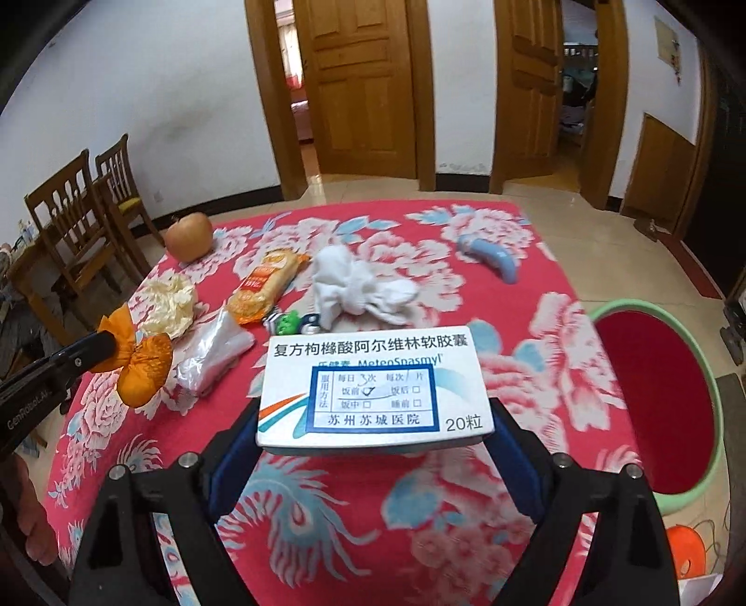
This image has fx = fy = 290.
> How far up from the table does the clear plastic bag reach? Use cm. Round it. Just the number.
3
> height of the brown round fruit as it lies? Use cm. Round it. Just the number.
6
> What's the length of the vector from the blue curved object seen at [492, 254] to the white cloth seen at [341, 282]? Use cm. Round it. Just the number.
14
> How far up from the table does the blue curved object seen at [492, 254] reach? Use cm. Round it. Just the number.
2
